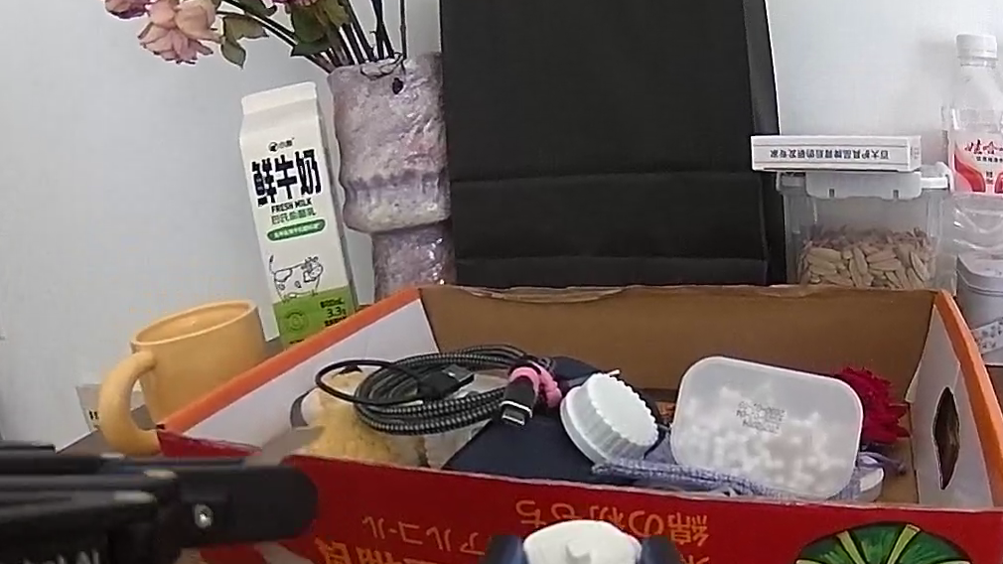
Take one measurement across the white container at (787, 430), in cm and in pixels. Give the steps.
Actual size ~ 6.3 cm
Edge pixels: (675, 409), (859, 446)
Size in the image = sqrt((859 - 675)**2 + (446 - 409)**2) = 188 px
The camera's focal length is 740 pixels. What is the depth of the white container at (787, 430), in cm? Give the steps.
Depth = focal length * actual size / size in the image = 740 * 6.3 / 188 = 24.8 cm
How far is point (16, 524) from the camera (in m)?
0.083
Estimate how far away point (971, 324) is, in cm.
44.1
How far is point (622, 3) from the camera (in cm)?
47.9
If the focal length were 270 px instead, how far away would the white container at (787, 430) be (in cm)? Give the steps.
Depth = focal length * actual size / size in the image = 270 * 6.3 / 188 = 9.0 cm
